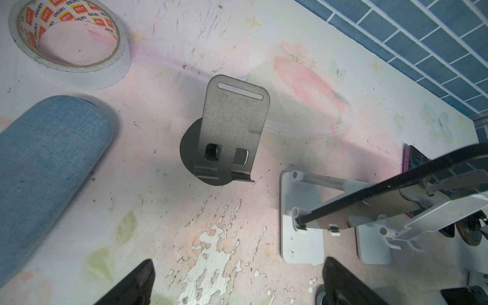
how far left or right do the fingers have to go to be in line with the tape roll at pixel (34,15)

About 20.0 cm left.

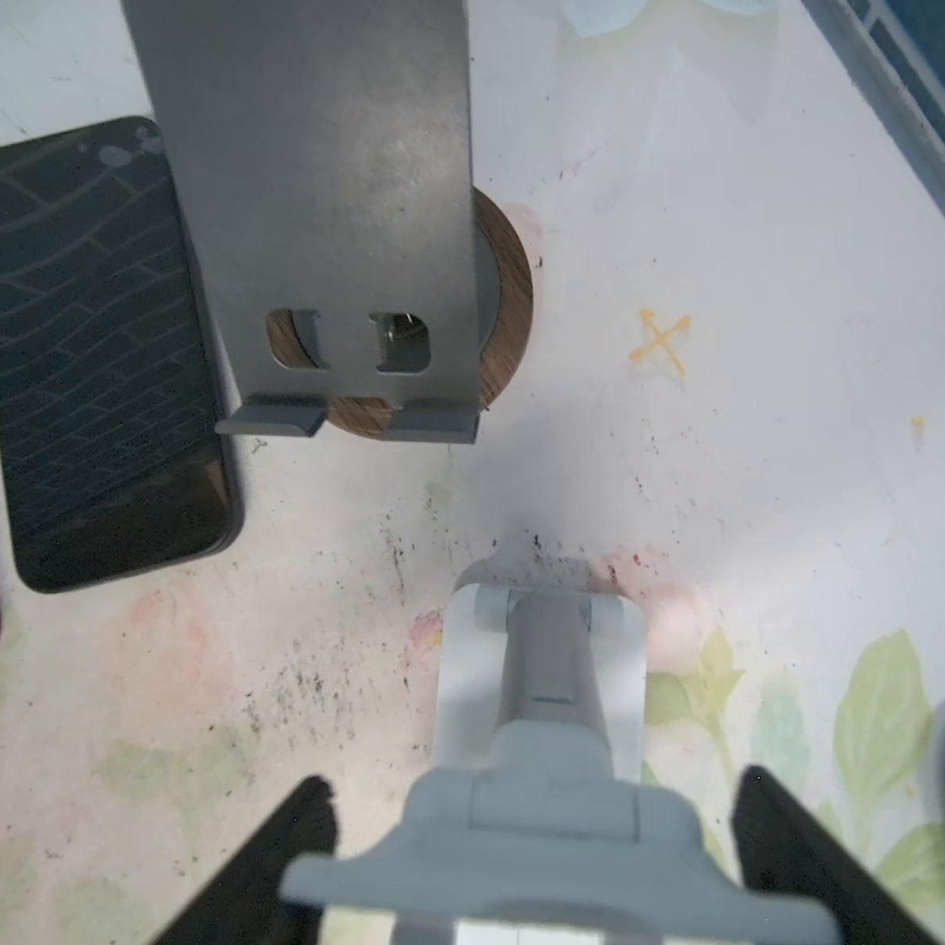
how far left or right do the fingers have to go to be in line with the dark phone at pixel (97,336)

About 14.4 cm left.

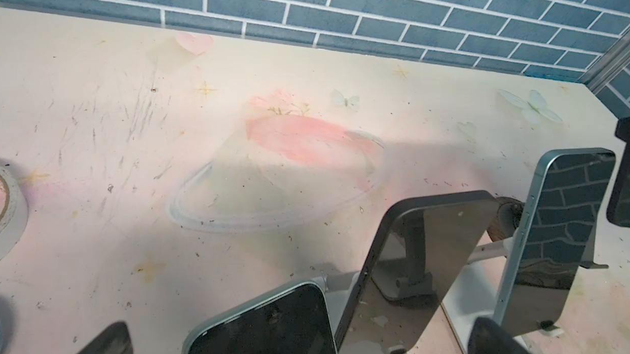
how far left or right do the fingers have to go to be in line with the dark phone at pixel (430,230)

About 7.1 cm right.

